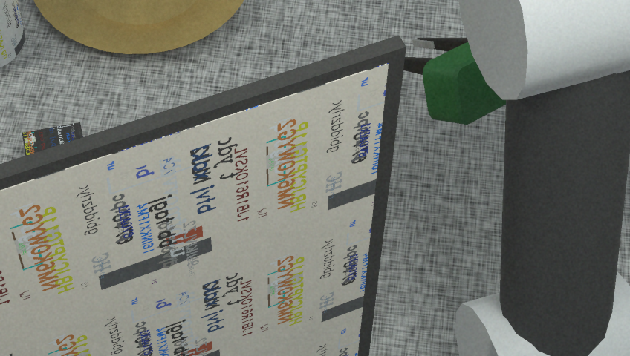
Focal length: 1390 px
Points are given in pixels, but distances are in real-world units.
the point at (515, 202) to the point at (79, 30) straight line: 54.3 cm
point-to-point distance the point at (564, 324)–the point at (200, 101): 32.2 cm
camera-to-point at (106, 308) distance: 74.4 cm
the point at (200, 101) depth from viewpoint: 64.3 cm
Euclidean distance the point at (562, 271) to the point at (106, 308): 27.2 cm
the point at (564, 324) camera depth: 85.5 cm
